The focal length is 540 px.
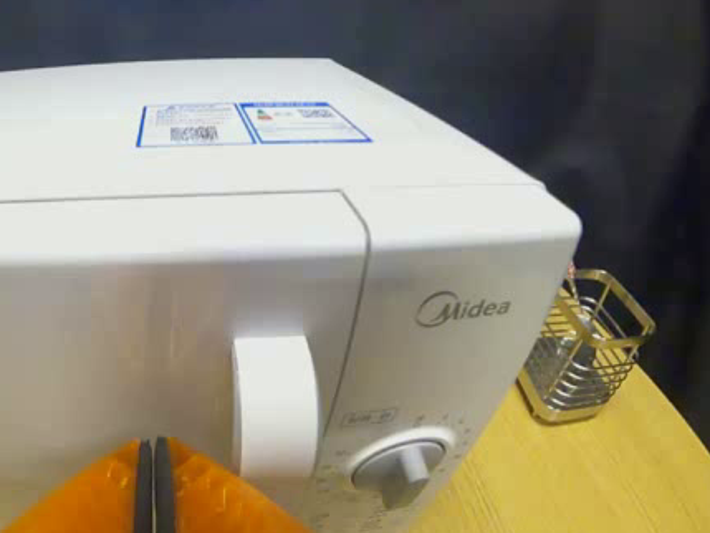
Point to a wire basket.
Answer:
[583,345]

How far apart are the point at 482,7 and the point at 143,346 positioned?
614mm

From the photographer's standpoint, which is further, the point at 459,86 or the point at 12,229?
the point at 459,86

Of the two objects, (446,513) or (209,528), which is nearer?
(209,528)

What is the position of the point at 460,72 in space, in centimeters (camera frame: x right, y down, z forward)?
(14.2, -25.5, 60.7)

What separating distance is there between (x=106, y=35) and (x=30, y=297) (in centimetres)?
50.2

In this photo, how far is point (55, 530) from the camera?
0.088 metres

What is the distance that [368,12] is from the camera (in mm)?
545

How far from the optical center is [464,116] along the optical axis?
0.640 m

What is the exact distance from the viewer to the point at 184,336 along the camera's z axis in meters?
0.130

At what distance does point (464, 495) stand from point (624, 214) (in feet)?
1.752

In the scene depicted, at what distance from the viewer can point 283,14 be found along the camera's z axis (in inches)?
20.60

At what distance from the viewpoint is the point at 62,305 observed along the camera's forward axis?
0.376ft

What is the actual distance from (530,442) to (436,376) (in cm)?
25.7

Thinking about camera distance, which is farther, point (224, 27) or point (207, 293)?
point (224, 27)

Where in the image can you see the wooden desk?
(624,510)

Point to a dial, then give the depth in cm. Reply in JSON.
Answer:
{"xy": [401, 465], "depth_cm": 18.6}

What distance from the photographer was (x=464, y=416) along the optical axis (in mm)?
191

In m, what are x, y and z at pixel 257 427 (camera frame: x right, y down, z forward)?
(-0.021, 0.045, 0.125)

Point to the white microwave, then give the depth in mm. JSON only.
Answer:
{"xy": [12, 345], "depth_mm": 118}

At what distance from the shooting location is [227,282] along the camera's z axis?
0.124 m
